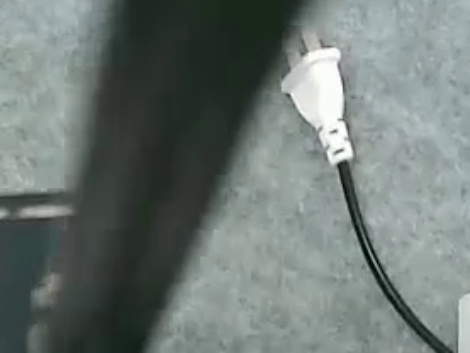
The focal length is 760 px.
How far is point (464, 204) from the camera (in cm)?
27.6
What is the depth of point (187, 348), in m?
0.252
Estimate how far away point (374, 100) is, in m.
0.285
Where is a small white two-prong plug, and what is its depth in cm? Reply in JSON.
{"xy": [313, 80], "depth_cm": 26.5}
